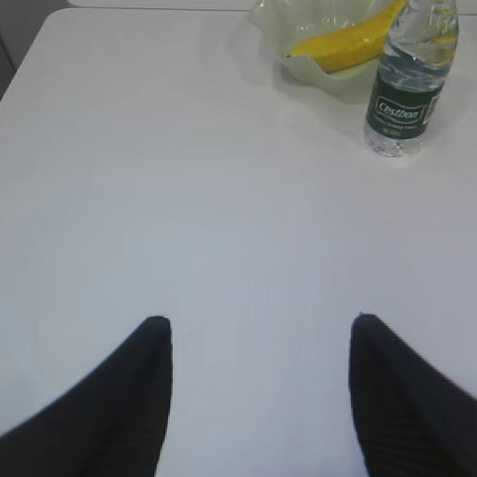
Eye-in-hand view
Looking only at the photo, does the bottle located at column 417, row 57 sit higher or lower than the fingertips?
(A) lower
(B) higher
B
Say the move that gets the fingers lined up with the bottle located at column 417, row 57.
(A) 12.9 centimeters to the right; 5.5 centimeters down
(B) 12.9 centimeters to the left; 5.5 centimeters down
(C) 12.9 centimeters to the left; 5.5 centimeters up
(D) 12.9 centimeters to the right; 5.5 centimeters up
D
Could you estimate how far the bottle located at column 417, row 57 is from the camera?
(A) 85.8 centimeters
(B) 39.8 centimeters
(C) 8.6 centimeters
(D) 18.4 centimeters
B
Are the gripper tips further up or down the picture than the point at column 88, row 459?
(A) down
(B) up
B
